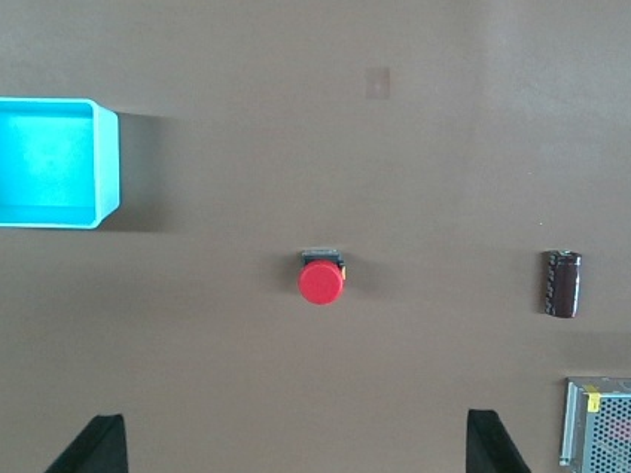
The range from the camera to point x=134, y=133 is 21.7 inches.
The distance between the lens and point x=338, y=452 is 23.8 inches.
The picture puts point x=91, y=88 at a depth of 21.4 inches.
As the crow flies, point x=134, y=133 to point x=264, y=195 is 5.4 inches.
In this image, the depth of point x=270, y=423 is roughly 23.6 inches.
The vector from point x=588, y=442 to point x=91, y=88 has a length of 23.1 inches.
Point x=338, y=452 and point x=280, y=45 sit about 16.2 inches from each other.
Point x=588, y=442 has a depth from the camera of 21.9 inches.
